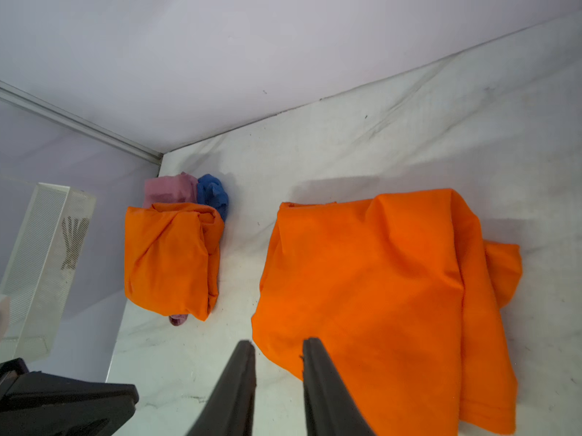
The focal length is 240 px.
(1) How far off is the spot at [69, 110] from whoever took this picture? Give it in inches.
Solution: The spot at [69, 110] sits about 21.4in away.
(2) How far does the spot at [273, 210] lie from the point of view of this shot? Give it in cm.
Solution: About 36.4cm from the camera.
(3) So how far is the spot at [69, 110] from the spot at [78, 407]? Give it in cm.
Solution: About 64.8cm, straight-line.
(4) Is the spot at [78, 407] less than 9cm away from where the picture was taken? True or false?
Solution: False.
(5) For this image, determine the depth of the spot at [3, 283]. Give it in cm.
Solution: Approximately 48.2cm.
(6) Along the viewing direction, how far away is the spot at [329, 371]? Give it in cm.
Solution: It's roughly 7.7cm from the lens.
